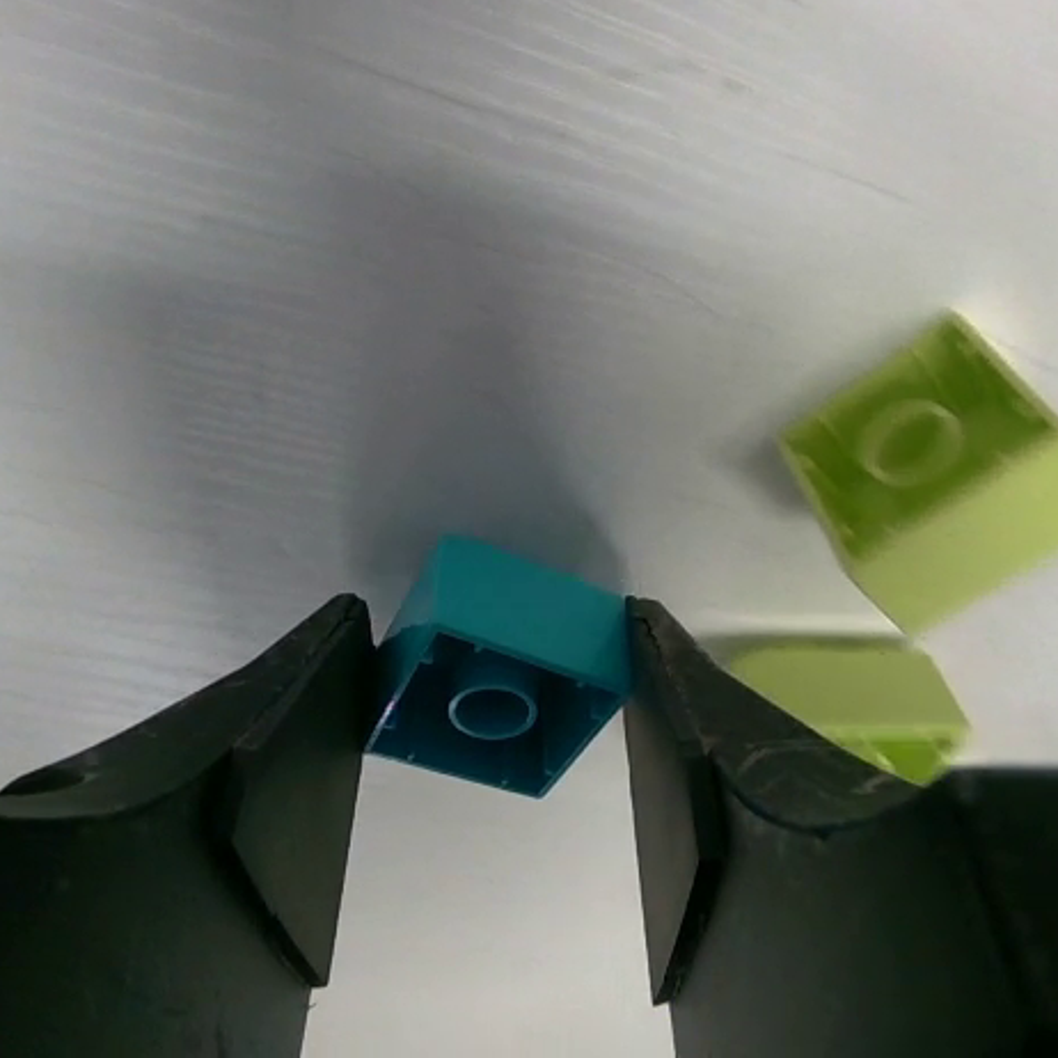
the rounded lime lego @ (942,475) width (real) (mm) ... 30
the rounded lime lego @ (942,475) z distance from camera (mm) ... 116
